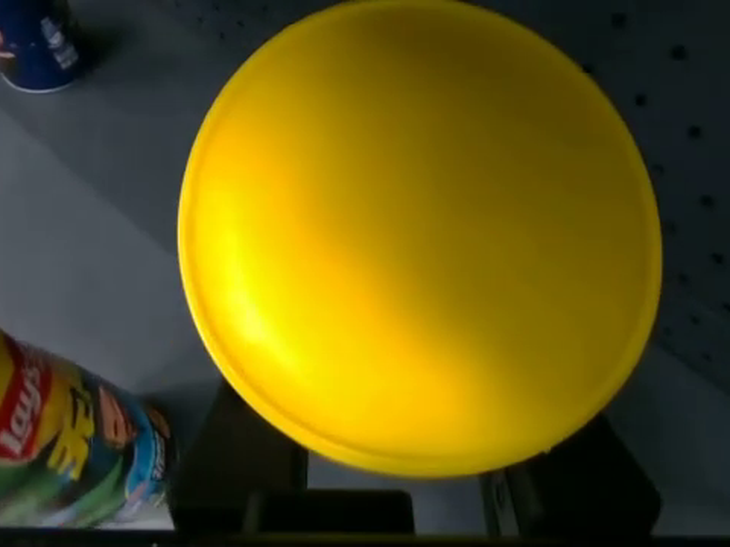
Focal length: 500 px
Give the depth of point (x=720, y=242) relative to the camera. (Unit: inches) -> around 9.3in
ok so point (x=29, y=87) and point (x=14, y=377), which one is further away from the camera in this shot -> point (x=29, y=87)
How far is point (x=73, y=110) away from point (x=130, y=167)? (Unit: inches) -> around 3.0in
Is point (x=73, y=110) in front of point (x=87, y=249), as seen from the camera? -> no
